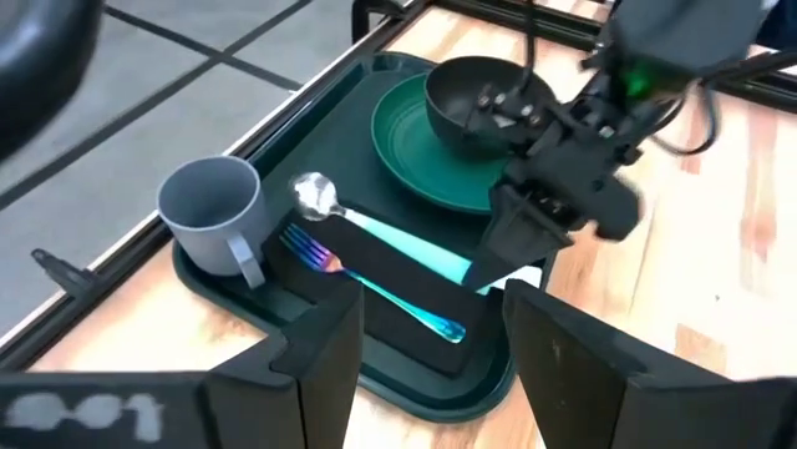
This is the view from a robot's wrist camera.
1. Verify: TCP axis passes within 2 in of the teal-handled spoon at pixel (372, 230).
Nope
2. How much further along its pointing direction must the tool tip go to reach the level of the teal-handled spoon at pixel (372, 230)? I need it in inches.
Roughly 12.6 in
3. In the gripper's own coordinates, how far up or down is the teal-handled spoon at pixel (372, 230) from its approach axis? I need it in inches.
3.8 in down
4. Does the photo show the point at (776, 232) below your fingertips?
Nope
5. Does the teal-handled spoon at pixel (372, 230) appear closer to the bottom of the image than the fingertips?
Nope
